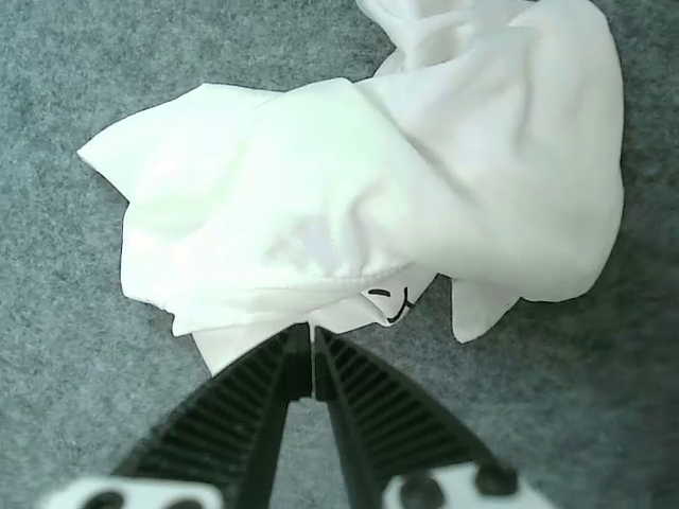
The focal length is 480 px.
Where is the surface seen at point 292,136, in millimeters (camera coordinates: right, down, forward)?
(-19, -50, 198)

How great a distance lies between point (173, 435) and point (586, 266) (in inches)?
6.54

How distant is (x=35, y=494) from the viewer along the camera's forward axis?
0.828ft

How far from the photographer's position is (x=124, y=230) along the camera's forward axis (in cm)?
23.4

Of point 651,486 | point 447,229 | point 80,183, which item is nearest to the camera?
point 447,229

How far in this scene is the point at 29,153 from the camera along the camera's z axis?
0.264 metres

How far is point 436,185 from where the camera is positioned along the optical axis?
176 mm

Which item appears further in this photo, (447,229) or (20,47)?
(20,47)

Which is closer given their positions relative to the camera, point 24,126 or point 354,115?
point 354,115

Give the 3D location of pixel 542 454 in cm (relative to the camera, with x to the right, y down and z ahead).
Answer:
(9.0, 8.7, 21.1)

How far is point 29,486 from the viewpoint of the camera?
253 mm

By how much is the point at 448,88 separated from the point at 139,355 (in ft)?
0.640

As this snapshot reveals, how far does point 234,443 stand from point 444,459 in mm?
36

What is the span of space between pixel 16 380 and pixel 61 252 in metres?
0.073

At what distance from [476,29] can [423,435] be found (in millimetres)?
167

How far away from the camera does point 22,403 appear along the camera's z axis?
25.6 cm

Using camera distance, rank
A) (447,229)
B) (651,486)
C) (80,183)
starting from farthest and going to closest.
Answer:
(80,183) → (651,486) → (447,229)

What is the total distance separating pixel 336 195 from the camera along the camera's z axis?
0.593ft

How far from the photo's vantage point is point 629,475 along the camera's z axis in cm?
20.5

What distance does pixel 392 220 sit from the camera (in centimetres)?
17.8

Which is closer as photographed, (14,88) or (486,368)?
(486,368)

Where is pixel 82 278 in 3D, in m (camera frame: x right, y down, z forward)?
(-0.136, 0.012, 0.255)

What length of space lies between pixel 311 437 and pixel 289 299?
0.075 meters
